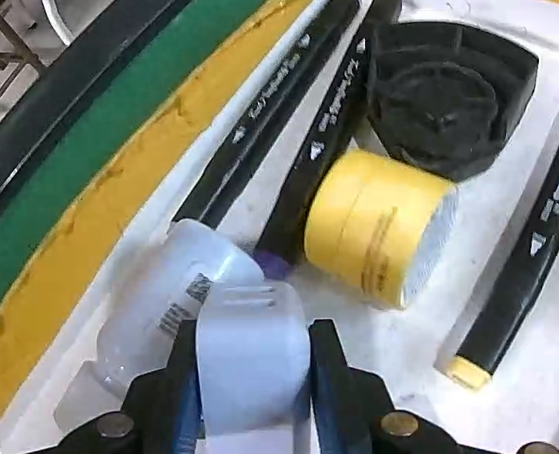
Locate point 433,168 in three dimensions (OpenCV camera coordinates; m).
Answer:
(0.050, -0.019, 0.148)

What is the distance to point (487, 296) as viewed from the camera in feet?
0.455

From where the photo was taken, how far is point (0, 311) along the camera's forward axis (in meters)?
0.143

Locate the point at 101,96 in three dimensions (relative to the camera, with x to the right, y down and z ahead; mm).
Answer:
(-100, -73, 246)

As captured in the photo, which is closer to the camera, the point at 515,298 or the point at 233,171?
the point at 515,298

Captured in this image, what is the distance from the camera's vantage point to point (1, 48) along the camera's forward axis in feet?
5.724

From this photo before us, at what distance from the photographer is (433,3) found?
0.187 metres

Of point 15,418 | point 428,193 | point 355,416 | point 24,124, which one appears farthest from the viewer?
point 24,124

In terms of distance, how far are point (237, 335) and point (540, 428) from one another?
98 millimetres

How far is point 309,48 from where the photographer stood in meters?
0.194

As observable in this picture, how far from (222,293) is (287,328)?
0.027 metres

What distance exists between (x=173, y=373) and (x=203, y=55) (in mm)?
189

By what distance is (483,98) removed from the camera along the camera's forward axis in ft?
0.484

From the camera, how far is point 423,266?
0.137 m

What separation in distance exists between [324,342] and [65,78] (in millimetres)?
246

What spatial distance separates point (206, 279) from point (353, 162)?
0.178ft

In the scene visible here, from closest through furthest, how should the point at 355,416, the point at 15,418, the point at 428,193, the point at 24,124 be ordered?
the point at 355,416, the point at 428,193, the point at 15,418, the point at 24,124

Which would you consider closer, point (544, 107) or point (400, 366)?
point (400, 366)

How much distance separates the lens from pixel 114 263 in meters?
0.175

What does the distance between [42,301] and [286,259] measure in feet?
0.294

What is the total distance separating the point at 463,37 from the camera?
161 mm

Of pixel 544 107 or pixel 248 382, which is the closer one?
pixel 248 382

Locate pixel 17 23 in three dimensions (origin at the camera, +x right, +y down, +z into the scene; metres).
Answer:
(-1.222, -0.947, 1.823)
